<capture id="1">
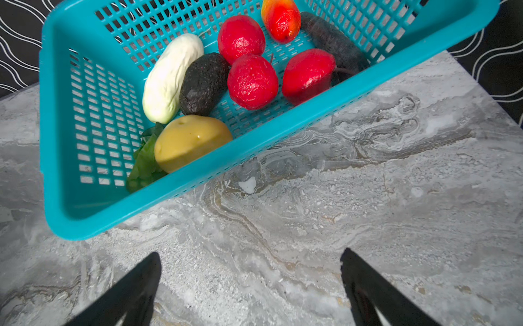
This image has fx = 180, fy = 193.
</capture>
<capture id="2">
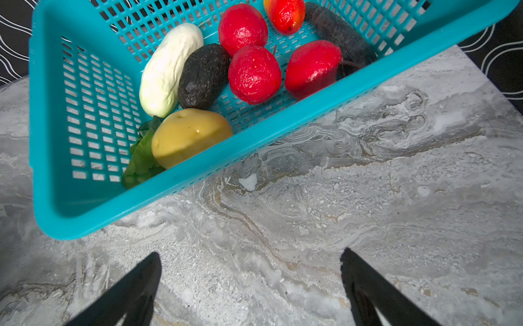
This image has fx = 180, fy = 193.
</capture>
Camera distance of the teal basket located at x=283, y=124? Approximately 11.0 cm.
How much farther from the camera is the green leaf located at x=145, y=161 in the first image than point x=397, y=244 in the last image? 3.5 cm.
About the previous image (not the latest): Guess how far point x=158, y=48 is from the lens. Approximately 27.0 cm.
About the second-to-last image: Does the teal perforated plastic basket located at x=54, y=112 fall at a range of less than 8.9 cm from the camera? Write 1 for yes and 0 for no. 0
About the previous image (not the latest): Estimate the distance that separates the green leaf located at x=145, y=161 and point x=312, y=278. Approximately 21.3 cm.
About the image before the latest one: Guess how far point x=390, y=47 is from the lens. Approximately 19.5 cm.
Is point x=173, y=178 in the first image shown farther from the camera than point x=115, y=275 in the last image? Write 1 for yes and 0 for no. 0
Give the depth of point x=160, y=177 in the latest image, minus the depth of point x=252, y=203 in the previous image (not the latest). -10.0 cm.
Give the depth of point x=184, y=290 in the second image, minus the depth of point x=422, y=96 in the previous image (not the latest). -3.0 cm.
